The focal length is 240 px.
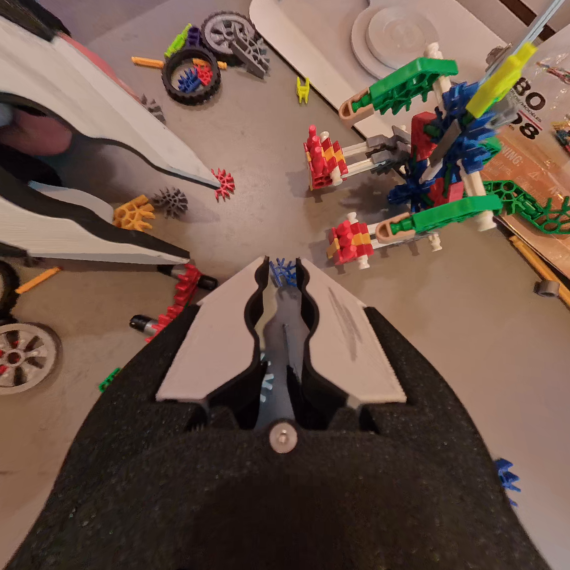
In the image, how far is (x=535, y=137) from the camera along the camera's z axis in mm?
185

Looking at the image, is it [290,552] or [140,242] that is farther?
[140,242]

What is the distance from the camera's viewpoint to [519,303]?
0.560ft

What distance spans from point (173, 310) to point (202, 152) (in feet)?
0.39

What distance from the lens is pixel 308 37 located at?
0.20m

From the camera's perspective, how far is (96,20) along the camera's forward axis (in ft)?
0.63

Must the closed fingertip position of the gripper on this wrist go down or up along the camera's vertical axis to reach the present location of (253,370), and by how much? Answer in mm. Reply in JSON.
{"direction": "down", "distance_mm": 40}

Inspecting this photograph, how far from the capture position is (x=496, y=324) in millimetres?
167

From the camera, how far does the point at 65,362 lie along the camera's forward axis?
0.14 m

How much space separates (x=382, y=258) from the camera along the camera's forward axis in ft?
0.56

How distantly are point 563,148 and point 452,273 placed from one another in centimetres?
14.0

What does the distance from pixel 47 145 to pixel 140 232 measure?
7.5cm

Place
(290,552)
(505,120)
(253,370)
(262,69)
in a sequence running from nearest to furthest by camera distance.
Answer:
1. (290,552)
2. (253,370)
3. (505,120)
4. (262,69)

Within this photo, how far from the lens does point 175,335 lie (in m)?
0.08

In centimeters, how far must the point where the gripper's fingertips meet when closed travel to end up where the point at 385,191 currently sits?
9.9

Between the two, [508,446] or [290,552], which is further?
[508,446]

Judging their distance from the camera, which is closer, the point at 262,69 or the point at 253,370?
the point at 253,370

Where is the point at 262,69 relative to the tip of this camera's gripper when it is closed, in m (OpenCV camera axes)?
(-0.018, -0.152, 0.033)

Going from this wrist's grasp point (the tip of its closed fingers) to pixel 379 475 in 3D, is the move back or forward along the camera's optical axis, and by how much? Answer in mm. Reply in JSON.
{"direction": "back", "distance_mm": 107}

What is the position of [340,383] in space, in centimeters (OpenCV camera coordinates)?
(1.6, 2.8, 6.7)

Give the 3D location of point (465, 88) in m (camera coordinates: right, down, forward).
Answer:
(0.070, -0.077, 0.093)

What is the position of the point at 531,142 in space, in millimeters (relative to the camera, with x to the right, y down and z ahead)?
(187, -108, 182)

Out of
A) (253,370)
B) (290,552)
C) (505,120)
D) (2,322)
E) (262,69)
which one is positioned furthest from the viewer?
(262,69)

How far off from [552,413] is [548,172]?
0.17 metres

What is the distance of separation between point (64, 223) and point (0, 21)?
0.198 feet

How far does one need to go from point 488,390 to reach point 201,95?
0.29 meters

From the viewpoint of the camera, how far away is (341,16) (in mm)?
205
